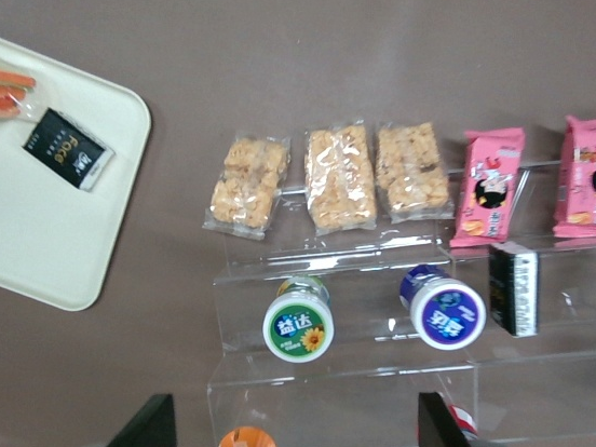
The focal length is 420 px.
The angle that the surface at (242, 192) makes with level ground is 24°.
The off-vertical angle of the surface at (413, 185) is 61°.
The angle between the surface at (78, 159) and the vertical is 87°.
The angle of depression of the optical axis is 84°.
